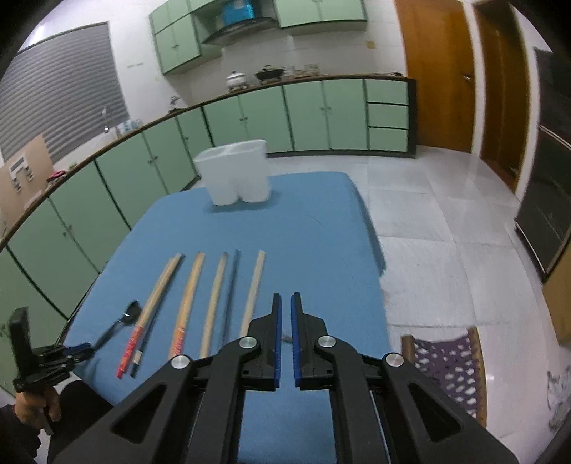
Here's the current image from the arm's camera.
> Can you measure the surface at [261, 129] to the surface at [317, 299]? (in m) Number only.
2.15
> Range to the surface at [261, 129]? (in m) Number only.
2.01
> how much deeper in the frame is the surface at [293, 117] than the surface at [250, 272]
(in m) Number only.
1.52
> Tell me how far into the scene the surface at [284, 105] sits, measured from the camera. (in m) Number only.
1.78
> Can you see whether the surface at [317, 299] or the surface at [196, 126] is farther from the camera?
surface at [196, 126]
> Give the depth of the surface at [160, 86] relative to the camera. (in m) Number only.
1.84
